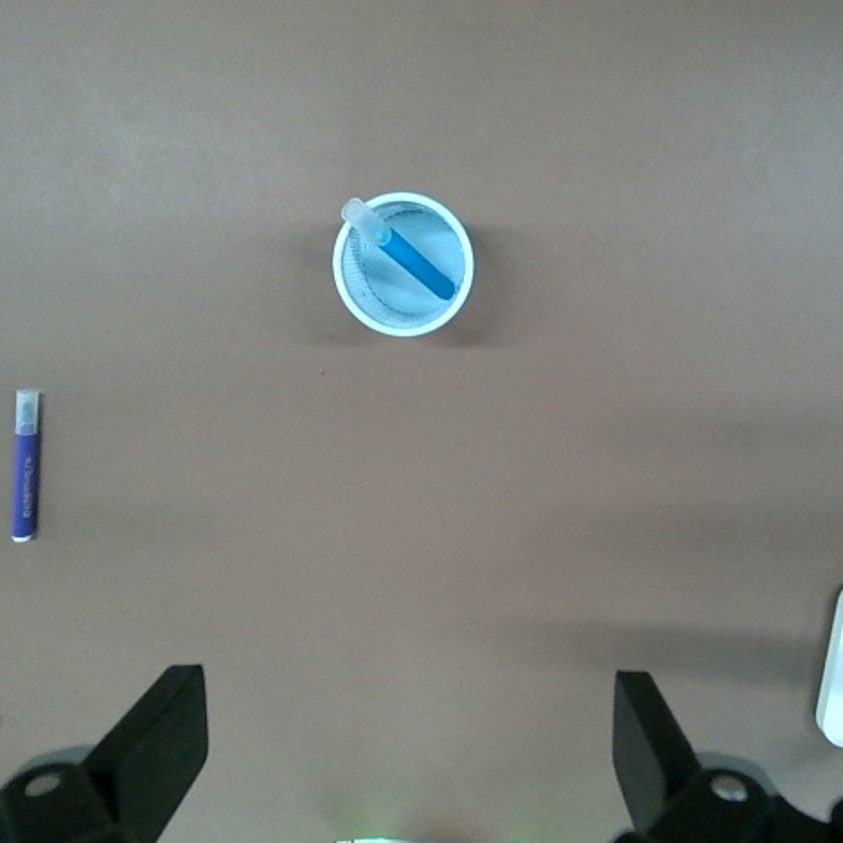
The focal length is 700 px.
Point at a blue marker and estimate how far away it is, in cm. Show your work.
Location: (24, 489)
Opposite edges: (23, 542), (28, 391)
Span in pixels = √((28 - 23)² + (542 - 391)²) = 151 px
Real span ≈ 13.0 cm
Depth = focal length × real span / span in pixels = 700 × 13.0 / 151 = 60.3 cm
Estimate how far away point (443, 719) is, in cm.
63.9
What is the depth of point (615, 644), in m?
0.619
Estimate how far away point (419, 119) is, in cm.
51.0
